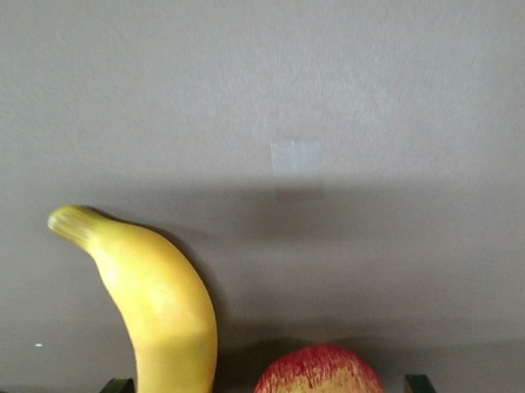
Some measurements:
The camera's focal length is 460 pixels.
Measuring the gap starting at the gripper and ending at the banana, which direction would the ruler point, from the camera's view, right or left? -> left
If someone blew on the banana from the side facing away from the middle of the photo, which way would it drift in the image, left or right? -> right
